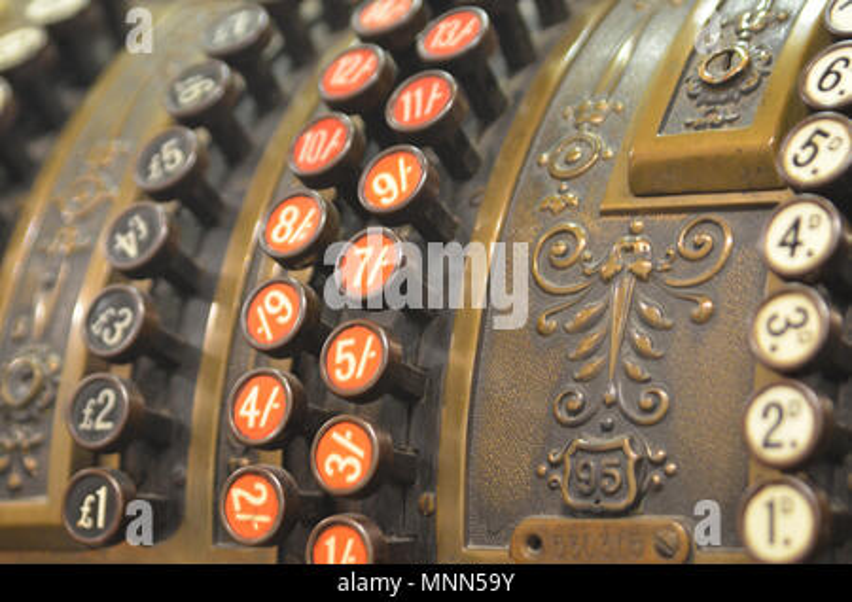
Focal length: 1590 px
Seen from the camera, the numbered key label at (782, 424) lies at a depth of 0.343 m.
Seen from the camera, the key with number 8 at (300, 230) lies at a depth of 0.408 m.
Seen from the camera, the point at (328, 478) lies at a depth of 0.382 m.
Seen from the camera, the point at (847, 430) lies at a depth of 0.351 m.
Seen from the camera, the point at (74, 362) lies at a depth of 0.452 m.
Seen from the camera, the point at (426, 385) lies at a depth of 0.408 m.
